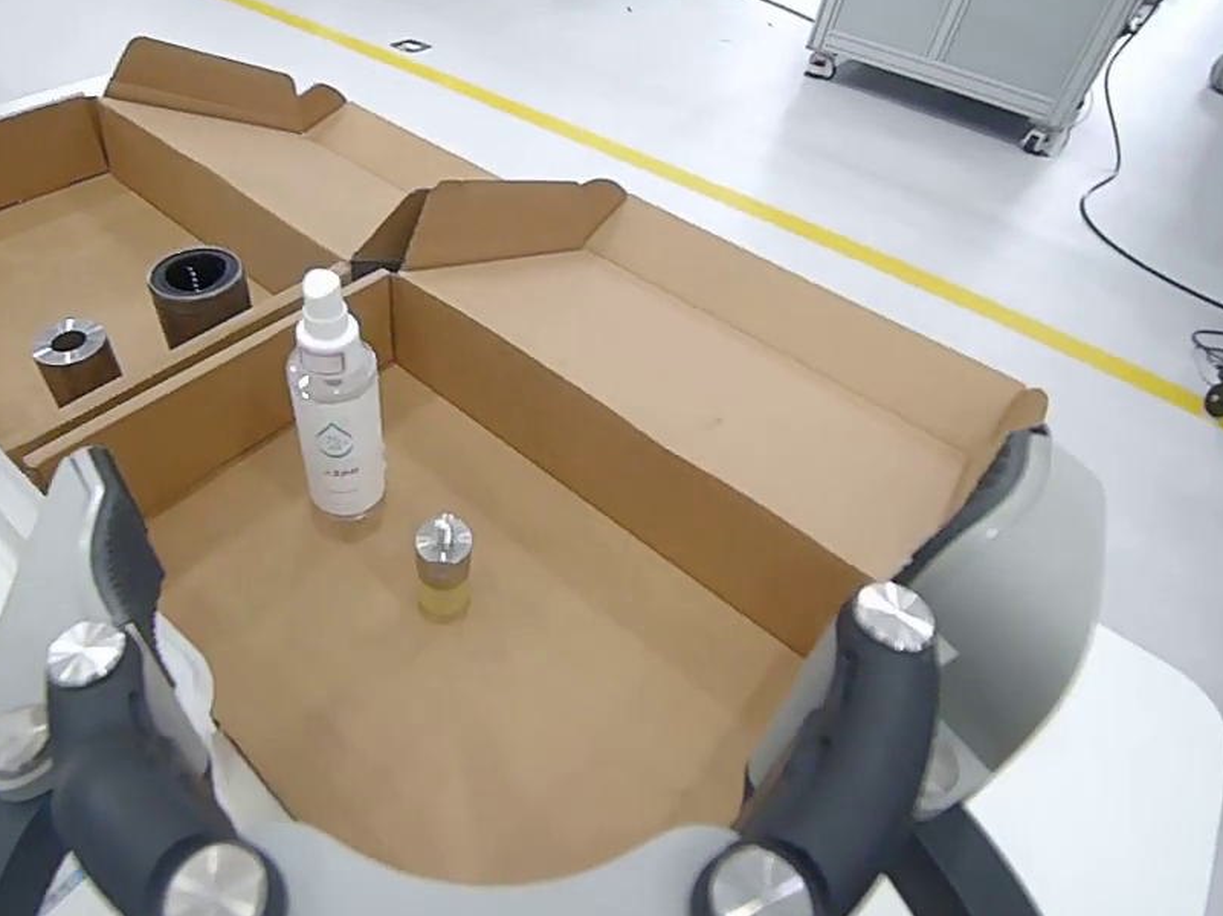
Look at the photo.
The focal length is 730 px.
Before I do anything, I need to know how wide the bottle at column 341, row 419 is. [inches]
1.5 in wide.

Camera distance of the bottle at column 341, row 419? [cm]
32.6 cm, roughly.

